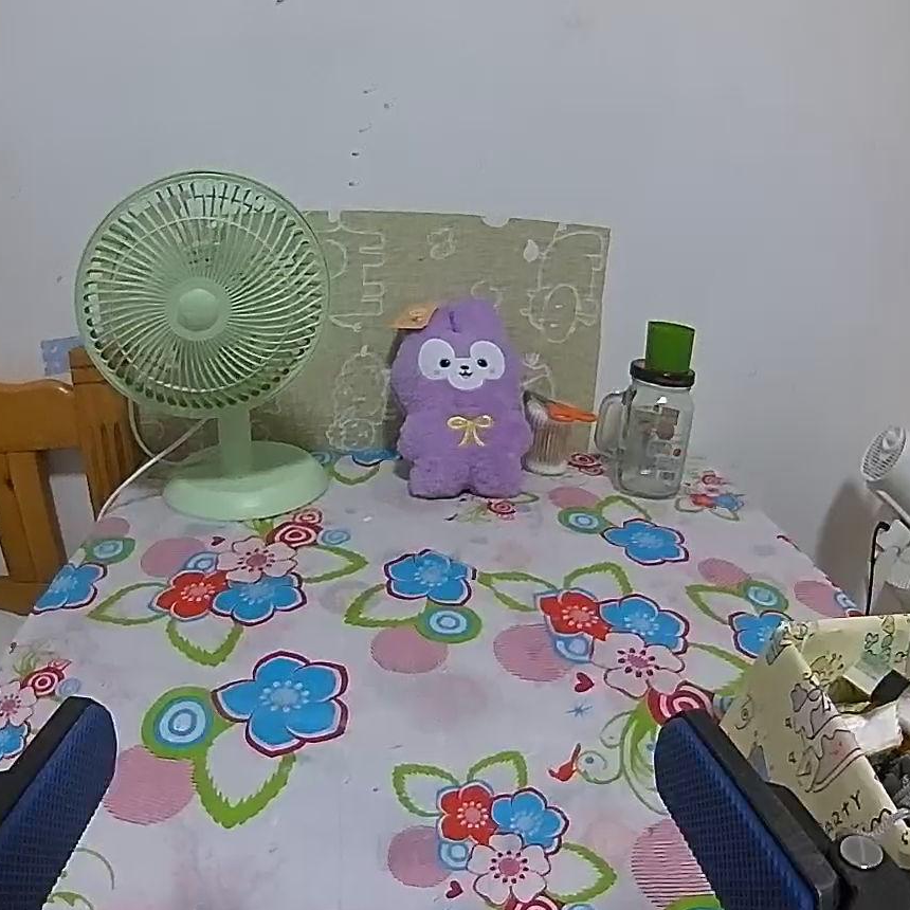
Moving the green lid horizontally to reach the purple plush toy: right or left?
left
Against the purple plush toy, is the green desk fan positioned right or left in this shot?
left
The green desk fan remains still. In the picture, must the pale yellow cartoon-print fabric basket at (783, 721) travel down or up to get to it?
up
If someone dragged the pale yellow cartoon-print fabric basket at (783, 721) to the purple plush toy, would that drag bring the object closer to the camera or farther from it?
farther
Given a 0.2 m finger opening, is the purple plush toy too wide? True or false?
false
The pale yellow cartoon-print fabric basket at (783, 721) stays put; if you carried the green desk fan there, would you move it right or left across the image?
right
If the green lid stays put, does the pale yellow cartoon-print fabric basket at (783, 721) need a nudge closer to the camera or farther from the camera to meet it?
farther
Does the pale yellow cartoon-print fabric basket at (783, 721) have to move farther from or closer to the camera to get to the green desk fan?
farther
